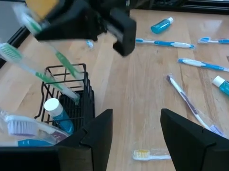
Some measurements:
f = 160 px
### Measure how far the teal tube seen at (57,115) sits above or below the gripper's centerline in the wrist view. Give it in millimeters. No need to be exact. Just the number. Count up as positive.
-69

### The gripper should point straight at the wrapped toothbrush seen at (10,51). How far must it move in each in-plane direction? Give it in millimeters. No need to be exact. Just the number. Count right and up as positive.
-152, 32

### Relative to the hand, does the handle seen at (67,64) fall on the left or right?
left

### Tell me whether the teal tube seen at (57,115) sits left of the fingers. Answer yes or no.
yes

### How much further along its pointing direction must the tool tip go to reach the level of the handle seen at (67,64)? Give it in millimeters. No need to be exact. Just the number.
171

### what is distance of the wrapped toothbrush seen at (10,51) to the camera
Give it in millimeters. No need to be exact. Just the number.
194

